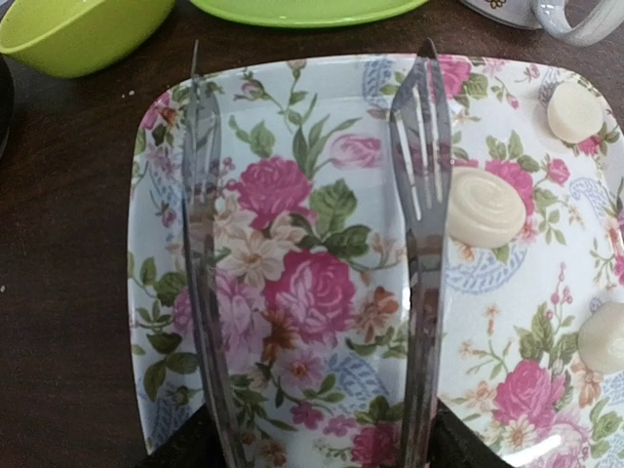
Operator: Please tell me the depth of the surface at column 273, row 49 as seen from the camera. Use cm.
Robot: about 13.8 cm
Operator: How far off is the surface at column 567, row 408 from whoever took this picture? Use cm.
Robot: about 9.2 cm
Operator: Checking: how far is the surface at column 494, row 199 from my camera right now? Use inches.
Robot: about 3.9 in
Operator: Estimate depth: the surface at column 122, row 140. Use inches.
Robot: about 5.0 in
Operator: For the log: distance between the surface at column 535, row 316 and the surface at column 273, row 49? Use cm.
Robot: about 16.2 cm
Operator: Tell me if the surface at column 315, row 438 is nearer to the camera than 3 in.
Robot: no
